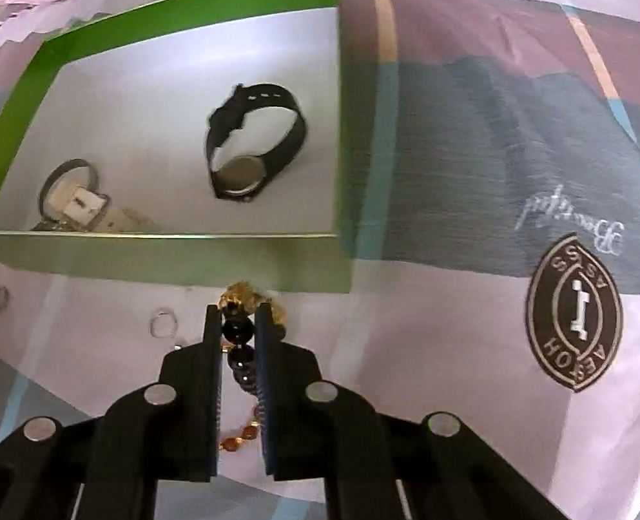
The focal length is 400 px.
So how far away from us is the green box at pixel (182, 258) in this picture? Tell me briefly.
Around 17.9 centimetres.
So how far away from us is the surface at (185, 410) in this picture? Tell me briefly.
Around 8.0 centimetres.
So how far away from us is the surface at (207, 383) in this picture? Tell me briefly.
Around 8.8 centimetres.
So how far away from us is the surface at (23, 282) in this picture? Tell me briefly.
Around 24.5 centimetres.
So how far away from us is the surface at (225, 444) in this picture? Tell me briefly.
Around 18.7 centimetres.
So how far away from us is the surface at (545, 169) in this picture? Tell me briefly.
Around 20.6 centimetres.
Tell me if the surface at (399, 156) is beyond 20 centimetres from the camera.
yes
